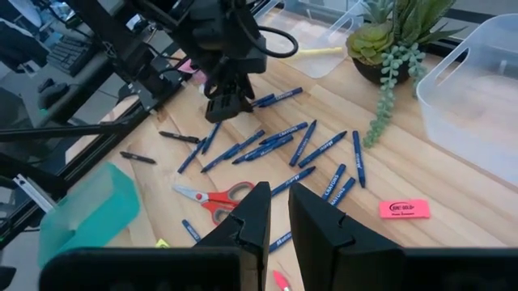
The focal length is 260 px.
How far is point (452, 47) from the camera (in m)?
0.363
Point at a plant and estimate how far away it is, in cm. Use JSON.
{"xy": [371, 40], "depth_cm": 36.1}
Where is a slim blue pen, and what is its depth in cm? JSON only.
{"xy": [195, 152], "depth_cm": 51.4}
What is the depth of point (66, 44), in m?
1.107
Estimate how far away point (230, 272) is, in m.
0.035
